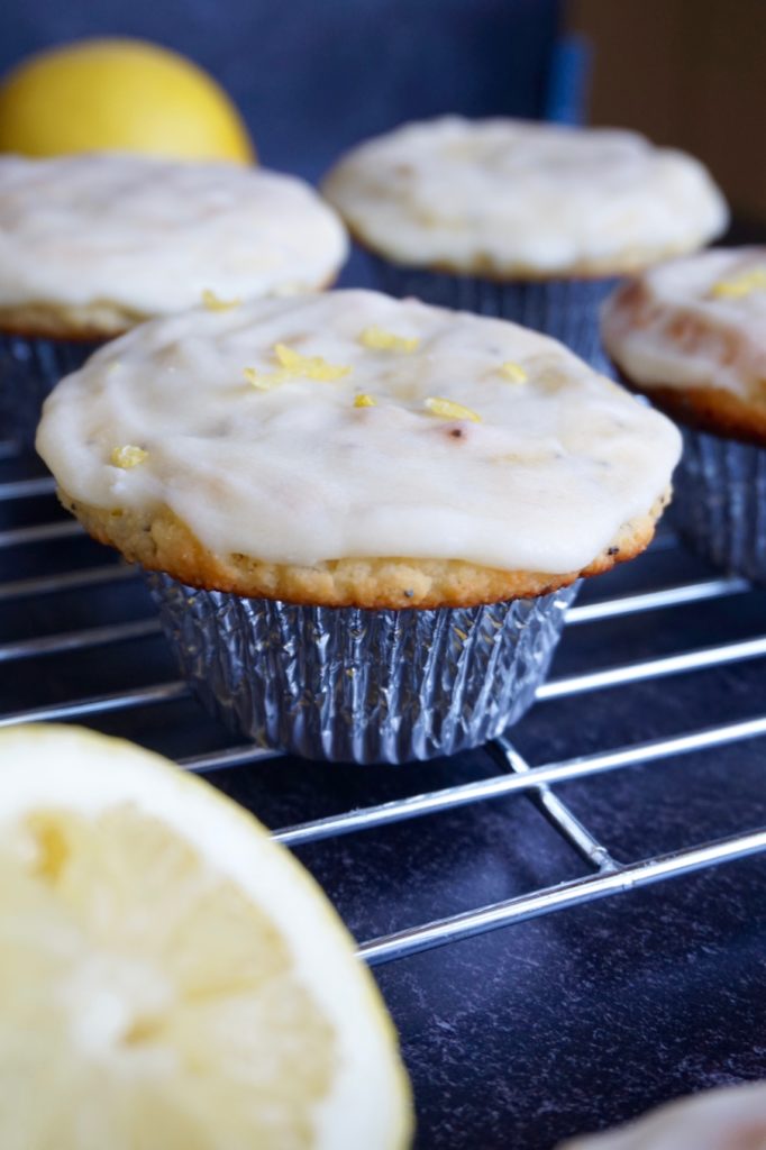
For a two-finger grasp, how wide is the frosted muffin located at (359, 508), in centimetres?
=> 7.6 cm
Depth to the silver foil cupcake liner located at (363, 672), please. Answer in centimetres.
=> 25.6 cm
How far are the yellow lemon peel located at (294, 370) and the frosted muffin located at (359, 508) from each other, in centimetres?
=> 3.3 cm
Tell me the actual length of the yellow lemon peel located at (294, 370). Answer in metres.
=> 0.014 m
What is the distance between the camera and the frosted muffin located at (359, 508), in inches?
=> 9.4 in
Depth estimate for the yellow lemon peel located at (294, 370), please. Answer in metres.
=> 0.264 m
